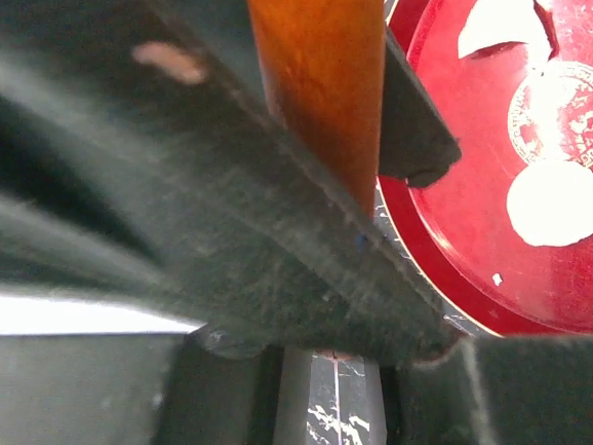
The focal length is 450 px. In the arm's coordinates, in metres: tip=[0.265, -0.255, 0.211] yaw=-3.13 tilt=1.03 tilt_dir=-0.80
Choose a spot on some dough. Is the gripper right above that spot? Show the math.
Dough: pixel (555, 190)
Going straight down, the gripper lands at: (576, 189)
Offset right in the picture ≈ -0.014 m
Offset up in the picture ≈ -0.002 m
Picture right, in the arm's axes = (cos(yaw), sin(yaw)) = (cos(-3.13), sin(-3.13)) = (-1.000, -0.012)
Picture up, in the arm's axes = (-sin(yaw), cos(yaw)) = (0.012, -1.000)
Move = offset right · picture right + offset up · picture up = -0.014 · (-1.000, -0.012) + (-0.002) · (0.012, -1.000) = (0.014, 0.002) m
Target = tip + move = (0.265, -0.255) + (0.014, 0.002) = (0.279, -0.253) m
Distance to move = √(0.014² + 0.002²) = 0.014 m
Lined up (within 0.02 m)? 0.014 < 0.02, so yes
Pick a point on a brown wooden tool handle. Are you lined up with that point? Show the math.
Brown wooden tool handle: pixel (305, 74)
Going straight down, the gripper lands at: (576, 189)
Offset right in the picture ≈ 0.054 m (as if seen from straight overhead; perspective puts the point's pixel left of the landing spot)
Offset up in the picture ≈ 0.053 m
Picture right, in the arm's axes = (cos(yaw), sin(yaw)) = (cos(-3.13), sin(-3.13)) = (-1.000, -0.012)
Picture up, in the arm's axes = (-sin(yaw), cos(yaw)) = (0.012, -1.000)
Move = offset right · picture right + offset up · picture up = 0.054 · (-1.000, -0.012) + 0.053 · (0.012, -1.000) = (-0.053, -0.054) m
Target = tip + move = (0.265, -0.255) + (-0.053, -0.054) = (0.212, -0.309) m
Distance to move = √((-0.053)² + (-0.054)²) = 0.076 m
Lined up (within 0.02 m)? 0.076 ≥ 0.02, so no
